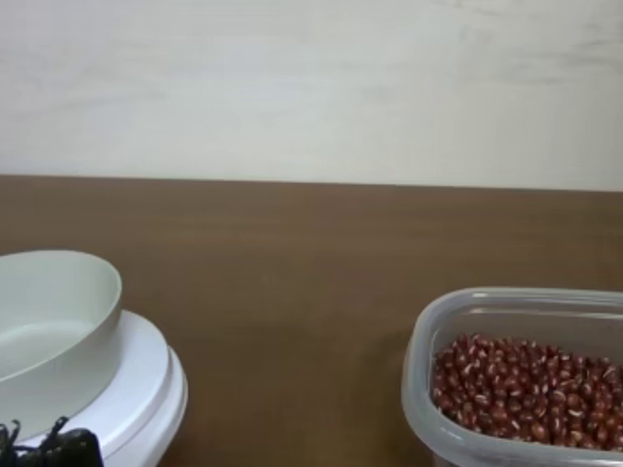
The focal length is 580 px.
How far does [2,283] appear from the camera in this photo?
356 mm

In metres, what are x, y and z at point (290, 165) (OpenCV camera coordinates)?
(-0.020, -0.074, 0.650)

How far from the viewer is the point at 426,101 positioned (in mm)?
582

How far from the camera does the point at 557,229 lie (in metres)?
0.512

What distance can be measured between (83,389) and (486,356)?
0.198m

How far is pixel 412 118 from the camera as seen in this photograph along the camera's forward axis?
1.949 ft

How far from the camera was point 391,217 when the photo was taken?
1.840 ft

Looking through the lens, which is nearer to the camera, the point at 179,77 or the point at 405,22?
the point at 405,22

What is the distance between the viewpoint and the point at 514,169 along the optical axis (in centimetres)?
59.1

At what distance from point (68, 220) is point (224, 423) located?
0.346 m

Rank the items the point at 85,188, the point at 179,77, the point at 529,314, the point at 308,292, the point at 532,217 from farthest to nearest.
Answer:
the point at 85,188
the point at 179,77
the point at 532,217
the point at 308,292
the point at 529,314

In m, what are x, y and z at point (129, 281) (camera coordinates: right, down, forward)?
(-0.144, 0.040, 0.492)

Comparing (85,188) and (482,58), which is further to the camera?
(85,188)

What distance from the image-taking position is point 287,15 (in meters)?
0.578

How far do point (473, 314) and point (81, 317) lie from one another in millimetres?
227

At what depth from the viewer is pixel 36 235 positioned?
0.582 m

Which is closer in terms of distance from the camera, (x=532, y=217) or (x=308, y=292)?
(x=308, y=292)

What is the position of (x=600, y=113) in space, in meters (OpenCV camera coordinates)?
(0.286, -0.119, 0.545)

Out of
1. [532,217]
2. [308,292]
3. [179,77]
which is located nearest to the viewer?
[308,292]

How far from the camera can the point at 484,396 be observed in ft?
0.855

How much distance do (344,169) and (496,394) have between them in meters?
0.406

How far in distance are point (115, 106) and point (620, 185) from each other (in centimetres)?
54.7
